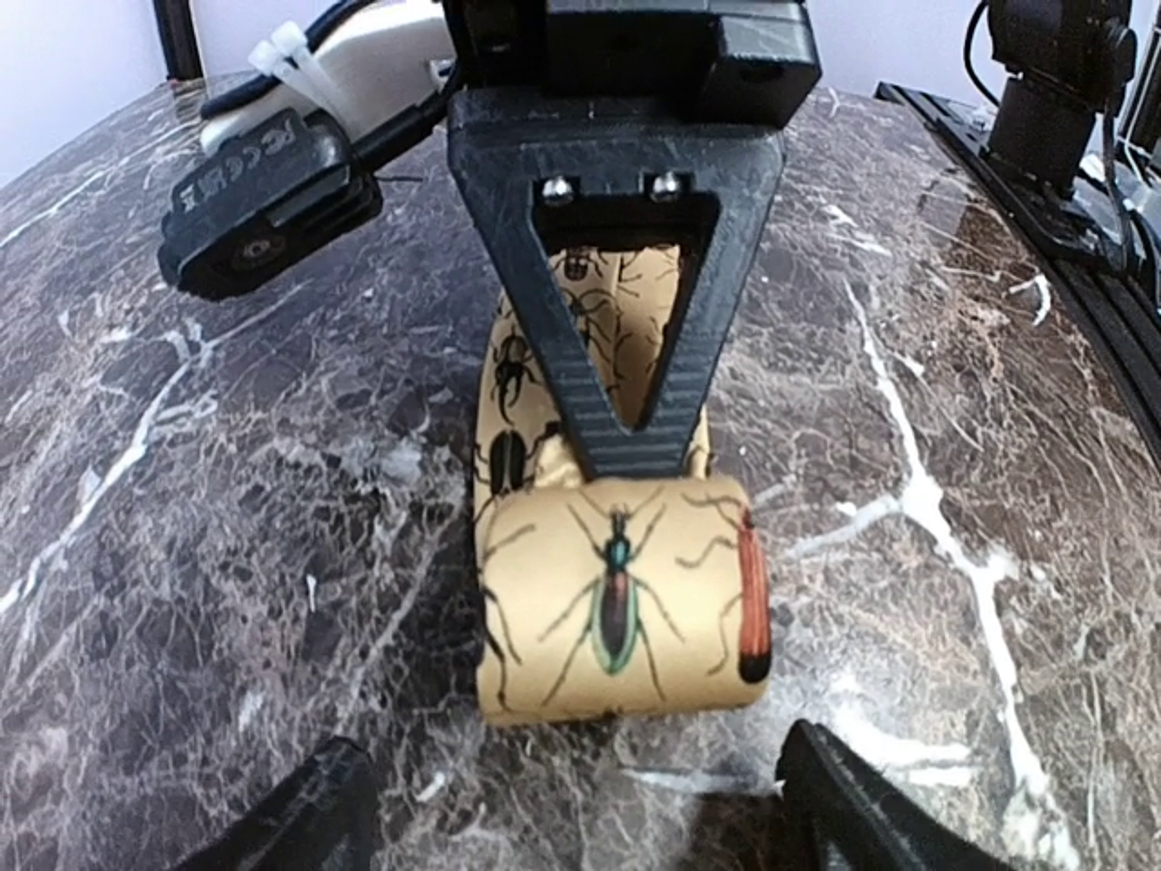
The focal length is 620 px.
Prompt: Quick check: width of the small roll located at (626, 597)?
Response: Approx. 39 mm.

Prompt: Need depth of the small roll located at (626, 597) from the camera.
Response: Approx. 82 mm.

